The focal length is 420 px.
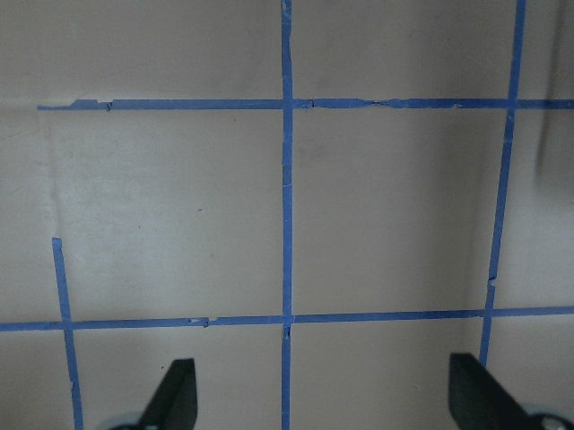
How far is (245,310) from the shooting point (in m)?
0.47

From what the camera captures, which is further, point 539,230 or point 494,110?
point 539,230

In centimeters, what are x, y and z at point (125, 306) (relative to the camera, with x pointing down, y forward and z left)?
(10.2, 46.4, 18.2)

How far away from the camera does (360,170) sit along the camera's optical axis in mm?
446

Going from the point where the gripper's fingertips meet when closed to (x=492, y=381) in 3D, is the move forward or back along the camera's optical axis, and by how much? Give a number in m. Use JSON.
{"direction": "back", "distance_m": 0.037}

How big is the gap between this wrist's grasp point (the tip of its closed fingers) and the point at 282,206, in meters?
0.30

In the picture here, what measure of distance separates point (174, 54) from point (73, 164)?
15.3cm

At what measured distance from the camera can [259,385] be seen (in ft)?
1.62

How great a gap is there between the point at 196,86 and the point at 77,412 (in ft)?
1.32

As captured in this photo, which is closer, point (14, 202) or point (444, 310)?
point (14, 202)

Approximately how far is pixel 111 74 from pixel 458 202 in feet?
1.27

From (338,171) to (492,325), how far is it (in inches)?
10.45

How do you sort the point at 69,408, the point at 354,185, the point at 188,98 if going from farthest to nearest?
the point at 69,408, the point at 354,185, the point at 188,98

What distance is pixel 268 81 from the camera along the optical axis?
16.56 inches

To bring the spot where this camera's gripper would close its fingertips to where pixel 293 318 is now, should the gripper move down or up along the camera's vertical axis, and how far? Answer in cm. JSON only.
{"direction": "down", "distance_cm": 6.1}

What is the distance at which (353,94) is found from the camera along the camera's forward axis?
428mm

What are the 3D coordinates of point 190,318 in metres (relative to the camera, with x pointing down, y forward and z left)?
(0.117, 0.472, 0.111)

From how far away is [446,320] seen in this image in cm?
49.0

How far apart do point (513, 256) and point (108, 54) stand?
1.592 ft

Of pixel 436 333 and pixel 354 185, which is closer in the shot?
pixel 354 185

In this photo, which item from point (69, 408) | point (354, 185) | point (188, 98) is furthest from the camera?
point (69, 408)

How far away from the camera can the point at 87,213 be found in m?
0.44

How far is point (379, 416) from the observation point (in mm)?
514

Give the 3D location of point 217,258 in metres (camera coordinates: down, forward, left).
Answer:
(0.048, 0.458, 0.078)

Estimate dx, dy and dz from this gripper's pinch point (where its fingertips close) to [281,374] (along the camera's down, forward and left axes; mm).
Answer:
(131, 333, 21)

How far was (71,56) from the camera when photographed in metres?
0.41

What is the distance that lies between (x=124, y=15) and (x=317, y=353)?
1.356ft
